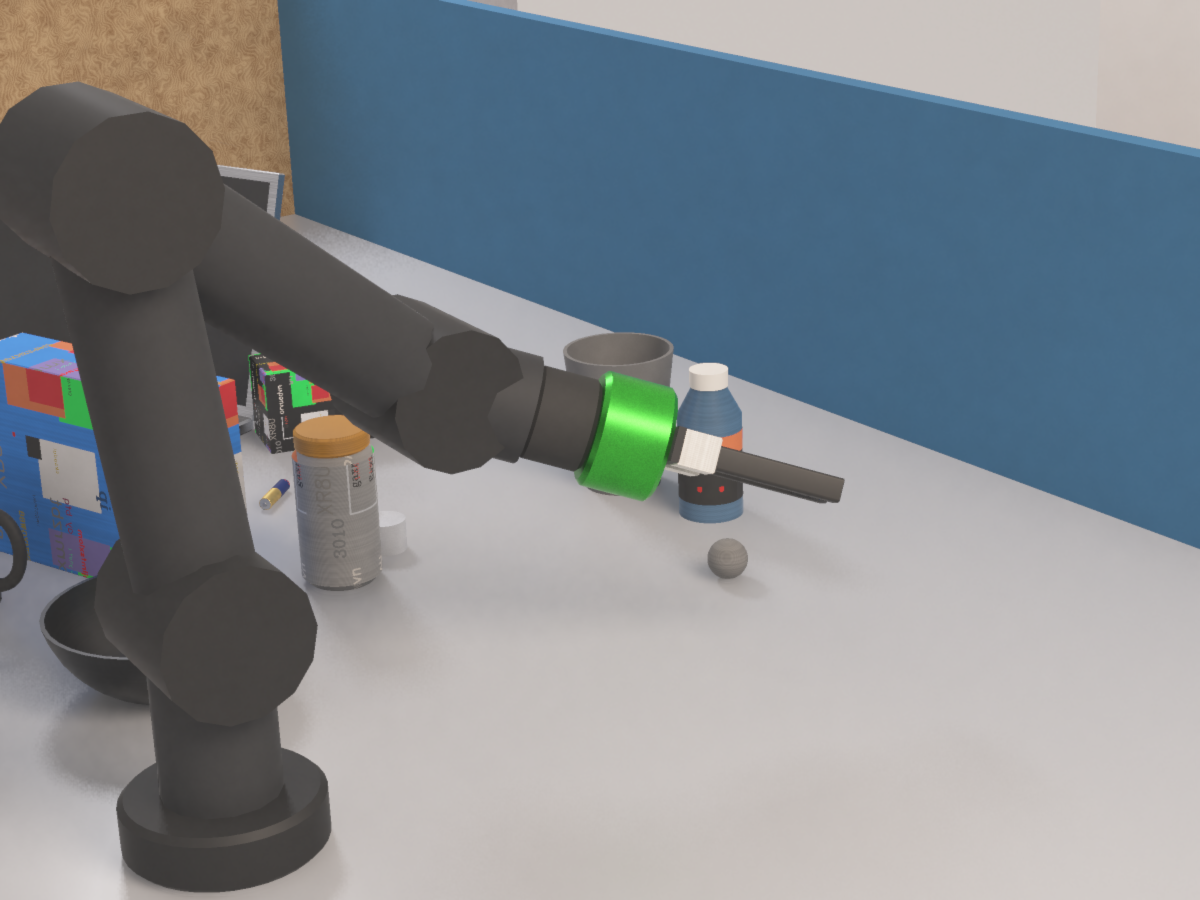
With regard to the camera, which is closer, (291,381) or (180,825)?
(180,825)

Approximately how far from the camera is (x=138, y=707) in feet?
5.034

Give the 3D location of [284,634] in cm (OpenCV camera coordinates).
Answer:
(-17.5, 10.2, 128.5)

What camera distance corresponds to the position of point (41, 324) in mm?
2177

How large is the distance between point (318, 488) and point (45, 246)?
0.516 m

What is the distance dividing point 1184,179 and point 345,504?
643 mm

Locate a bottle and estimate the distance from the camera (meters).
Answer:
(718, 420), 1.775 meters

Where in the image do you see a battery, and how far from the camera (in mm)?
[274, 494], 1870 mm

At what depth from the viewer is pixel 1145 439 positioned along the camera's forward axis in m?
1.740

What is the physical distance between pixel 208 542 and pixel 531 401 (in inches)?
11.04

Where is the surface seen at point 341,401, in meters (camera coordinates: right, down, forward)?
(-0.168, -0.031, 1.504)

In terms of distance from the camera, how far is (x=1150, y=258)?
1694 millimetres

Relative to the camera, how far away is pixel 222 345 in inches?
80.91

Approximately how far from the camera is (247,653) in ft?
4.187

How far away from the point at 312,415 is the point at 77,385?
0.334m

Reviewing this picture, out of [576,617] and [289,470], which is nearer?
[576,617]

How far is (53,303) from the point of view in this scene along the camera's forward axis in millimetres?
2168

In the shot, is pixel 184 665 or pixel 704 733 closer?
pixel 184 665

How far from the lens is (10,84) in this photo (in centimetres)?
251.8
